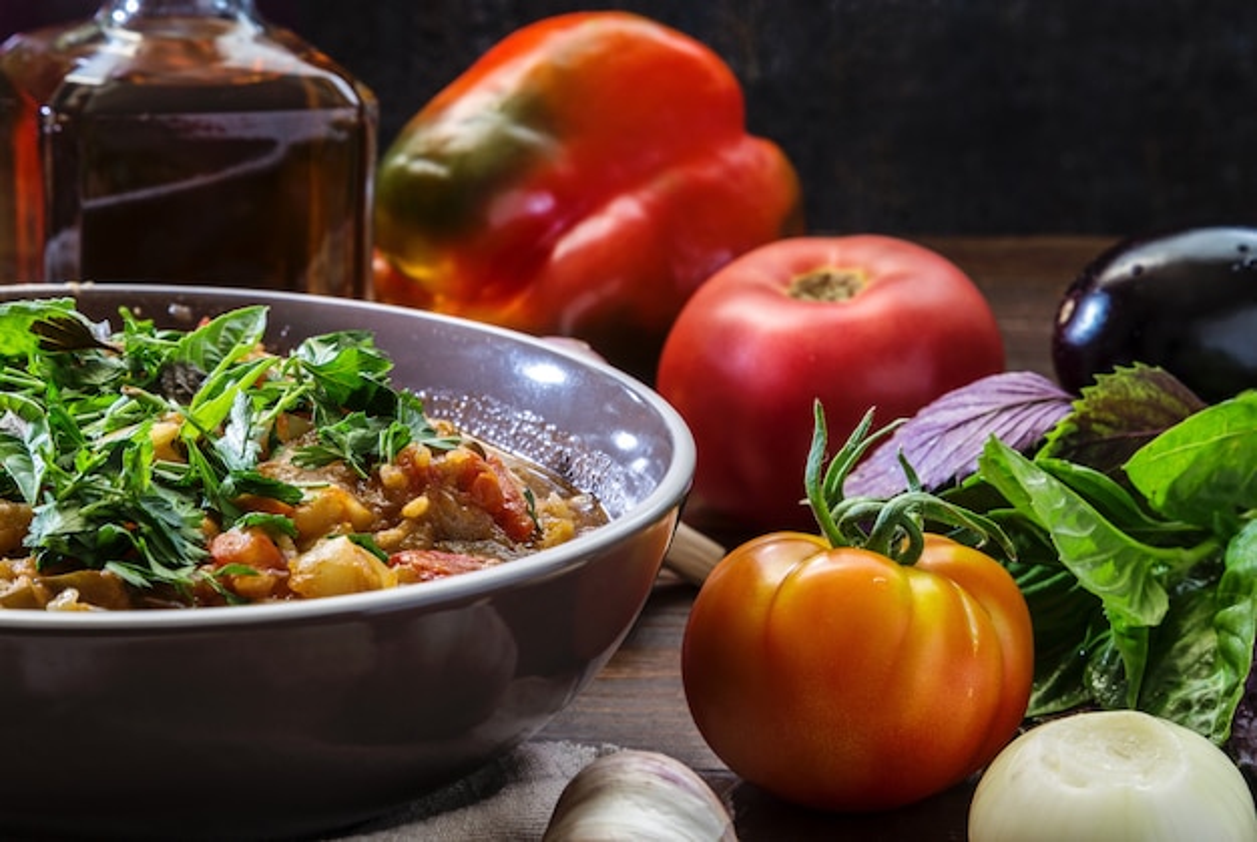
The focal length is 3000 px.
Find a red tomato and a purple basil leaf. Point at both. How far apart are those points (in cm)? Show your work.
Red tomato: at (858, 670), depth ≈ 57.4 cm
Purple basil leaf: at (962, 433), depth ≈ 68.2 cm
Gap in the image plane ≈ 5.5 cm
Depth gap = 68.2 - 57.4 = 10.8 cm
Straight-line distance = sqrt(gap in the image plane^2 + depth gap^2) = sqrt(5.5^2 + 10.8^2) = 12.1 cm
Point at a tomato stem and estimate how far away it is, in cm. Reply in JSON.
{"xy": [882, 513], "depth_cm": 58.8}
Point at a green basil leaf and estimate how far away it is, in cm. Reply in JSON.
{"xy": [1081, 537], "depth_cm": 60.5}
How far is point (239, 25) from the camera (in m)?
0.819
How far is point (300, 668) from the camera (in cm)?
50.4
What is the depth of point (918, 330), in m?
0.760
